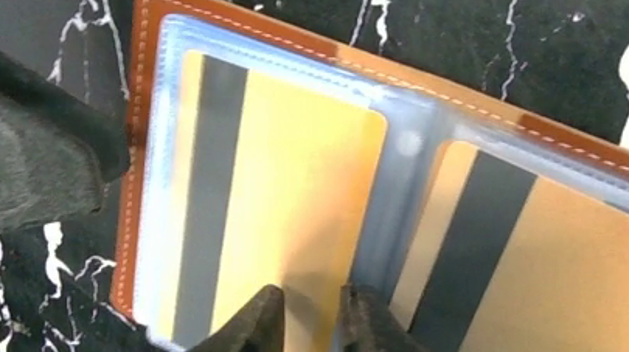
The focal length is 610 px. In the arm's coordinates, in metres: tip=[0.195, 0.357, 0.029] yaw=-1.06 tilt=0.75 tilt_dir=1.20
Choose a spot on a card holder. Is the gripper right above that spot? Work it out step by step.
Card holder: pixel (303, 163)
Where the gripper would land: (317, 291)
Error right in the image ~ -0.003 m
Error up in the image ~ 0.033 m
Image right, in the arm's axes = (cos(yaw), sin(yaw)) = (cos(-1.06), sin(-1.06)) = (0.489, -0.872)
Image up, in the arm's axes = (-sin(yaw), cos(yaw)) = (0.872, 0.489)
Move = error right * image right + error up * image up = -0.003 * (0.489, -0.872) + 0.033 * (0.872, 0.489) = (0.027, 0.019) m
Target = tip + move = (0.195, 0.357) + (0.027, 0.019) = (0.222, 0.376) m
Length of the move = sqrt(0.027**2 + 0.019**2) = 0.033 m
Lined up (within 0.02 m)? 0.033 >= 0.02, so no
